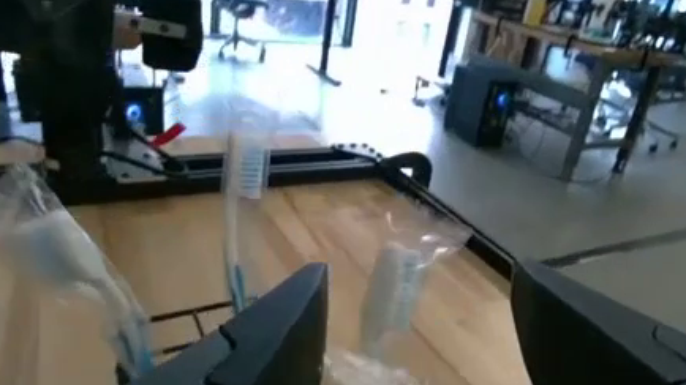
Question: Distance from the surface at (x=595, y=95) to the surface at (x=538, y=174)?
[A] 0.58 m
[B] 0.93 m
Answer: A

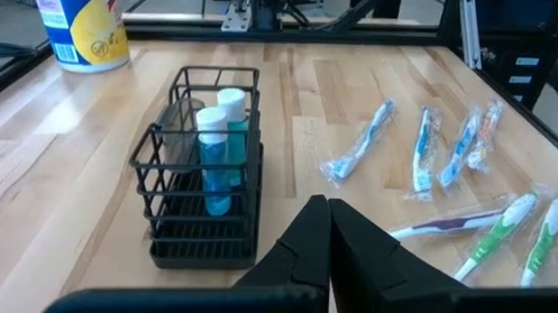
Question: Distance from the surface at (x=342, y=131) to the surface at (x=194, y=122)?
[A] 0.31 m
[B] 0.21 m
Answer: B

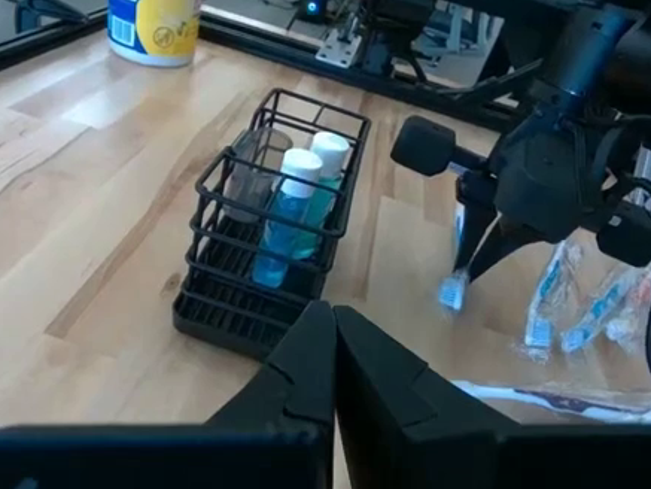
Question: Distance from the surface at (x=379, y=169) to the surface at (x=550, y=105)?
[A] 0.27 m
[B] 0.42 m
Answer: A

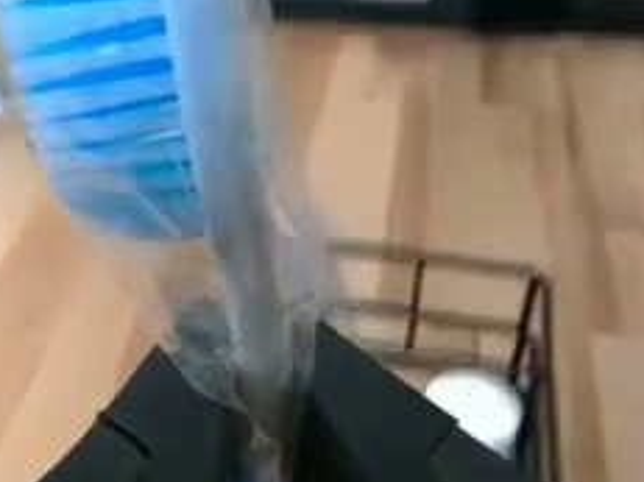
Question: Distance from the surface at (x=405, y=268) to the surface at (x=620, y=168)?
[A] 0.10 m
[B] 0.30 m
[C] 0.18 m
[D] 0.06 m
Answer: C

